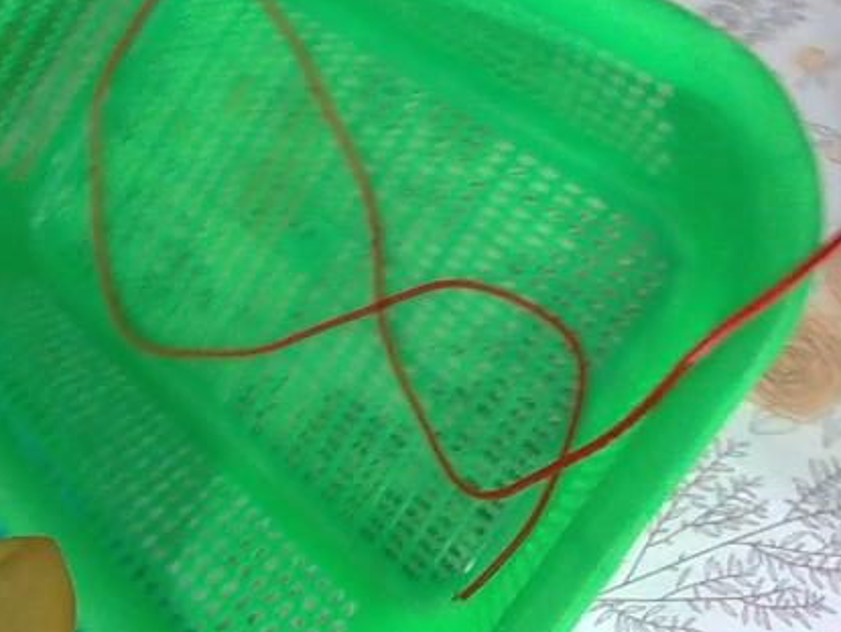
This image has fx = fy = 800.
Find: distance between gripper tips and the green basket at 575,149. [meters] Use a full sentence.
The green basket at 575,149 lies roughly 0.242 meters from the fingertips.
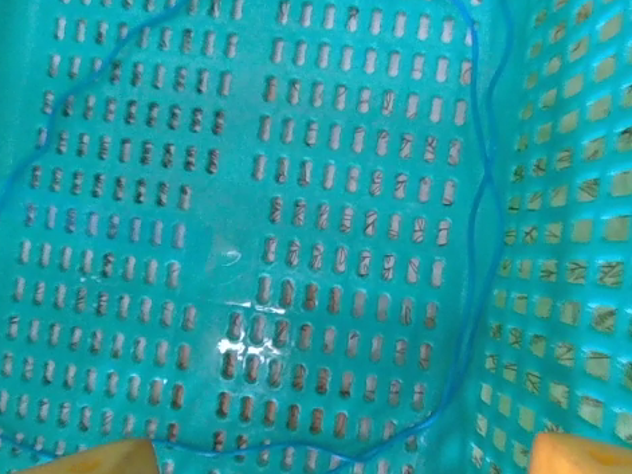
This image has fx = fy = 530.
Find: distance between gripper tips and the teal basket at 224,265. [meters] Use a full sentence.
The teal basket at 224,265 lies roughly 0.120 meters from the fingertips.
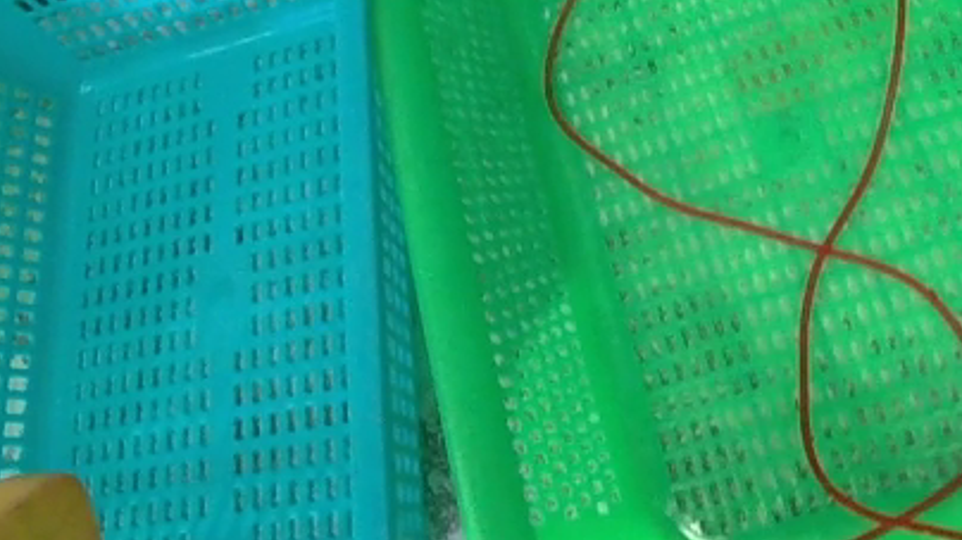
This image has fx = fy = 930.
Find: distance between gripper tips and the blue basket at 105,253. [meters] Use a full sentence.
The blue basket at 105,253 lies roughly 0.436 meters from the fingertips.
